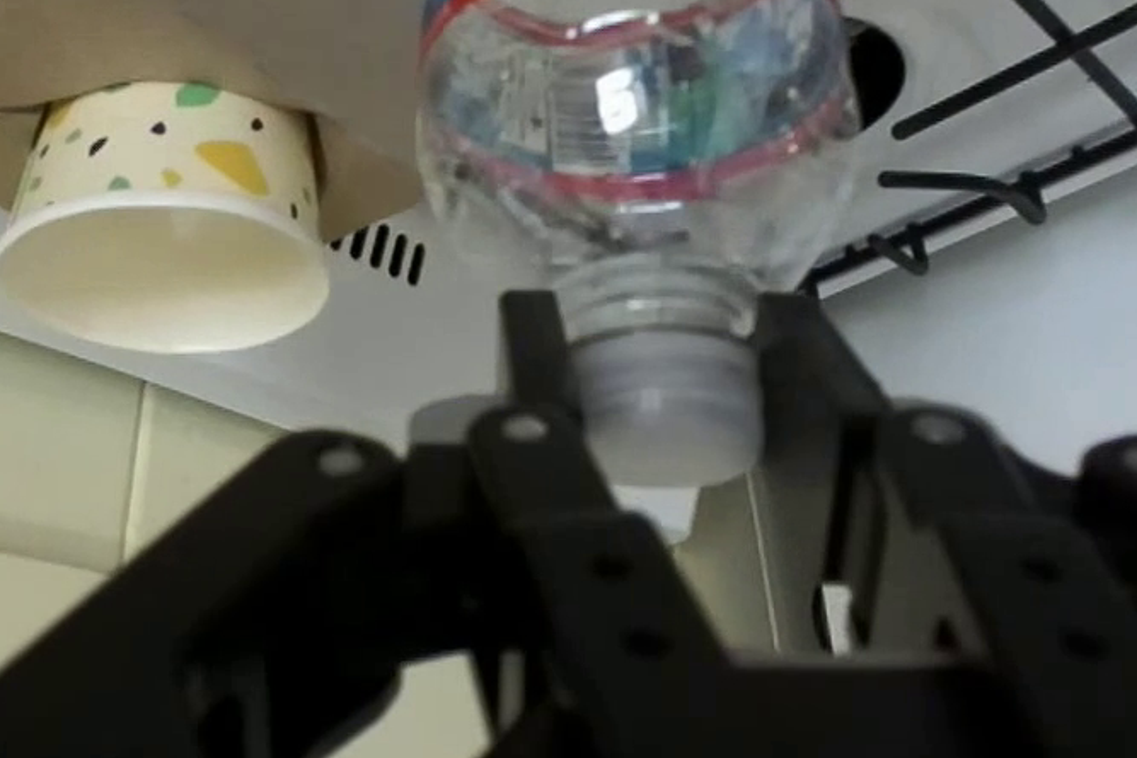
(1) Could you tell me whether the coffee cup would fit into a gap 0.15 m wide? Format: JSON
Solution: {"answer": true}
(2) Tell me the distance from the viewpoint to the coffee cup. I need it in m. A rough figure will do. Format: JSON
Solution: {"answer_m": 0.31}
